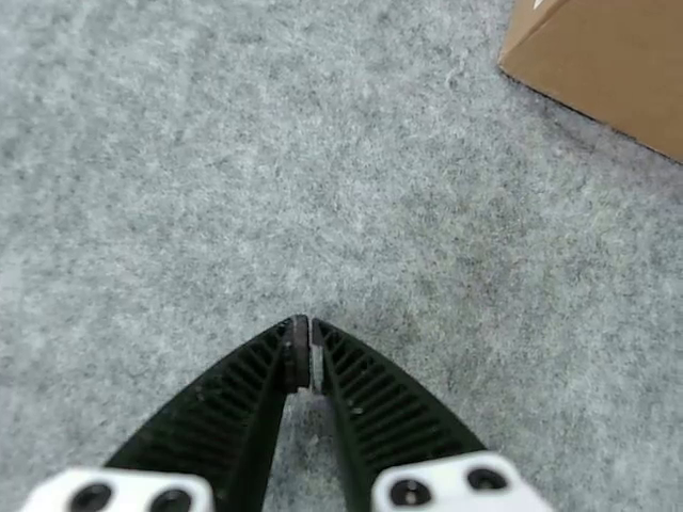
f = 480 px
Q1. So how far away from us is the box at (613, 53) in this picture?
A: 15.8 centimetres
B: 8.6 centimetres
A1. A: 15.8 centimetres

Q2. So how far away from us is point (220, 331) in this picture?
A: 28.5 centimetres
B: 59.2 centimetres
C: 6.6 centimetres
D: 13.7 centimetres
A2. D: 13.7 centimetres

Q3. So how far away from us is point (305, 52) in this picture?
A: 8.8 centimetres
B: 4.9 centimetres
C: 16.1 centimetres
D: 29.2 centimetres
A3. C: 16.1 centimetres

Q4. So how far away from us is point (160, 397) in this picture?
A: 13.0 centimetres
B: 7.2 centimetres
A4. A: 13.0 centimetres

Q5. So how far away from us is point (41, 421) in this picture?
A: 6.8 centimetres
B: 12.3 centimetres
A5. B: 12.3 centimetres

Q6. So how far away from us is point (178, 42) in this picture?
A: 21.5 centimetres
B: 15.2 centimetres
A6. B: 15.2 centimetres

